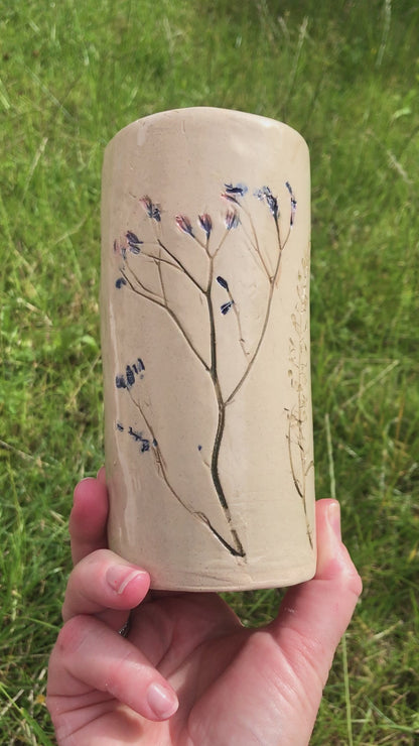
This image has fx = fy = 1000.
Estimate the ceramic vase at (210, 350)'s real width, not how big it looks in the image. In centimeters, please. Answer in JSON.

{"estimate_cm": 6}

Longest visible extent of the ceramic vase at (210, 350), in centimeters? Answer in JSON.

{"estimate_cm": 15}

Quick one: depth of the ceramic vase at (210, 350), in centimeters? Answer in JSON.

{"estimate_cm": 32}

